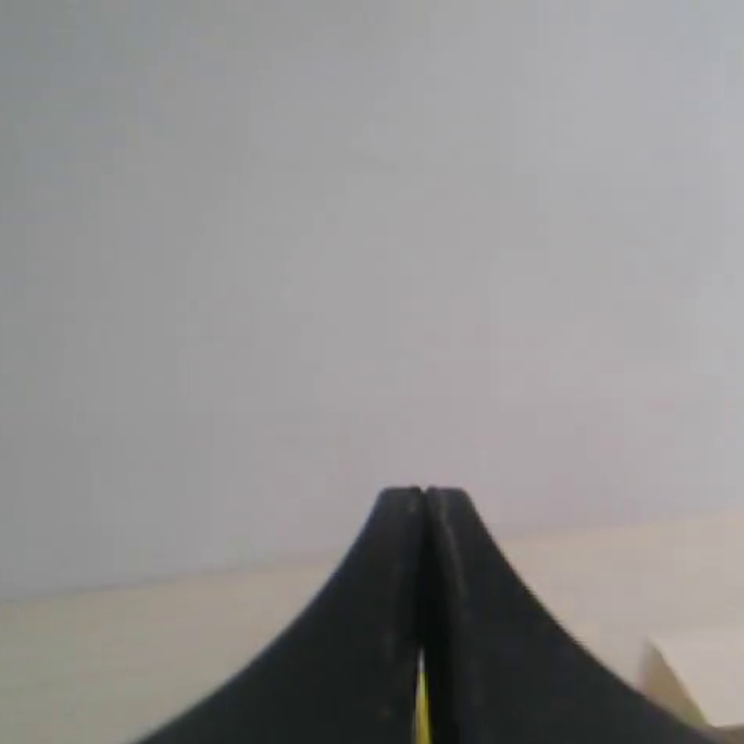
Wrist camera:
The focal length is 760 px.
- If the end effector travels 20 in straight along where it's pointed, does it stop short of the smallest cube at <721, 680>? Return a boolean.
- false
- can u tell if the smallest cube at <721, 680> is left or right of gripper
- right
- Vertical misalignment, gripper frame, to the smallest cube at <721, 680>: how much and which way?
- down: 11.6 in
